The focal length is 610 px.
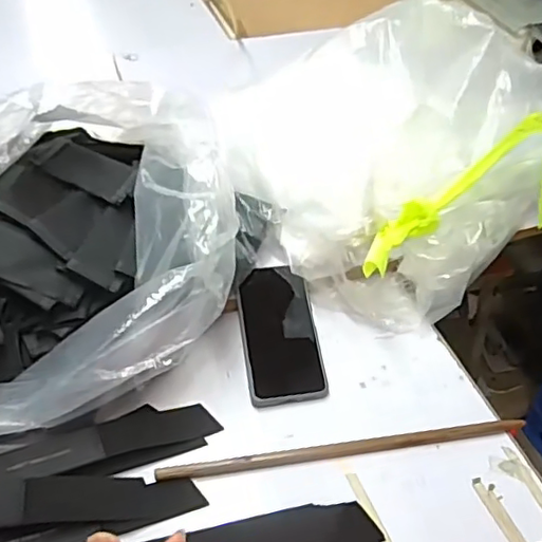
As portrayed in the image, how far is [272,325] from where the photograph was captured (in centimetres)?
76.3

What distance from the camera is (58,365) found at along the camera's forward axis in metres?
0.536

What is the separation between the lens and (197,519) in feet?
1.729

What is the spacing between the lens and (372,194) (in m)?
0.612

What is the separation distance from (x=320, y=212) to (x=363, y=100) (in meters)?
0.132

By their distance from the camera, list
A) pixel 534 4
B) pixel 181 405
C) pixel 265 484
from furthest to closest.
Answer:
1. pixel 534 4
2. pixel 181 405
3. pixel 265 484

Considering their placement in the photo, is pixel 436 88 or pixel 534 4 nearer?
pixel 436 88

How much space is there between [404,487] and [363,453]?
0.161 ft

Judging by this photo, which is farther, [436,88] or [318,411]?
[436,88]

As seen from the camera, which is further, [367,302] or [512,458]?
[367,302]

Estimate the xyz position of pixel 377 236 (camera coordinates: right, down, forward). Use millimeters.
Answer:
(109, -35, 622)

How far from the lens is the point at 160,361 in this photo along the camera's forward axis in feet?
1.864

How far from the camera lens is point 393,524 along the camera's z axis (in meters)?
0.512

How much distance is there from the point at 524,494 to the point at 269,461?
0.769 ft

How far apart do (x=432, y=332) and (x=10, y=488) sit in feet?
1.425

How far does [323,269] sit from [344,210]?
0.088 metres

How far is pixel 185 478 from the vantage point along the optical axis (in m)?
0.550

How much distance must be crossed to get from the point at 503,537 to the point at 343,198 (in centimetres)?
35.8

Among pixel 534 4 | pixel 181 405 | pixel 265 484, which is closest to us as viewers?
pixel 265 484

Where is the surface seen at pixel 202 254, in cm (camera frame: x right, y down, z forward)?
(-6.2, -1.5, 57.4)

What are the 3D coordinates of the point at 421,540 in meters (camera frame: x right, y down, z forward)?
(0.129, 0.231, 0.501)

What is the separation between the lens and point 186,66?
1.065 metres

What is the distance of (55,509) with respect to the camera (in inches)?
20.08
